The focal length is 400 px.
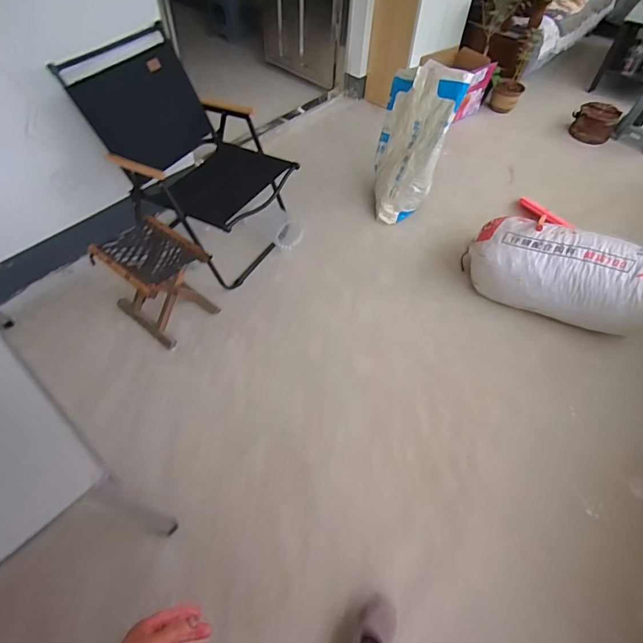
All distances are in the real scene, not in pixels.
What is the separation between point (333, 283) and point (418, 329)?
0.403m

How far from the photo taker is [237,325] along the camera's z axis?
5.080 ft

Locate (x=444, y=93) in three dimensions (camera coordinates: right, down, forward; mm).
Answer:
(518, -959, 1677)

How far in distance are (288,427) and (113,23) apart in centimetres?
151.0

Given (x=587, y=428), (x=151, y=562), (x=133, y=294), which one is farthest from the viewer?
(x=133, y=294)

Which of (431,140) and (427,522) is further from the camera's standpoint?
(431,140)

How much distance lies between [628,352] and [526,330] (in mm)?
342

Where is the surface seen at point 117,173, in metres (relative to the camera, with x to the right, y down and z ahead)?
(-0.817, -0.595, 1.613)

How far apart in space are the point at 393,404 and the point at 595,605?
76.7 centimetres

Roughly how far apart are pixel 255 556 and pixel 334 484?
0.290 m

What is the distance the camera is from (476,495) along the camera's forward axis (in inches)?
47.34

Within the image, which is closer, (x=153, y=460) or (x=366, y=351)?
(x=153, y=460)

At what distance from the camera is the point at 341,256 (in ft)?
5.874

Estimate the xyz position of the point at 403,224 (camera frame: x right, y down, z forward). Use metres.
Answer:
(0.400, -0.471, 1.940)

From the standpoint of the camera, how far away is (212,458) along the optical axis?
4.055ft

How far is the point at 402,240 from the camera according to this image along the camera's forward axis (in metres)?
1.899

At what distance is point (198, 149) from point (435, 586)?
1798 mm

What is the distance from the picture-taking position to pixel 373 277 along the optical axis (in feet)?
5.744

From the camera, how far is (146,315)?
5.087 feet

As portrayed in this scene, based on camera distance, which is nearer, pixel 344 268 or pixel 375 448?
pixel 375 448

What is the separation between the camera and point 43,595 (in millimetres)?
1001

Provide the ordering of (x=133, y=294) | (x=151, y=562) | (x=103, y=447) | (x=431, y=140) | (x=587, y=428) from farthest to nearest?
(x=431, y=140) → (x=133, y=294) → (x=587, y=428) → (x=103, y=447) → (x=151, y=562)

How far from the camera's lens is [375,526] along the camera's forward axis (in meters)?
1.131
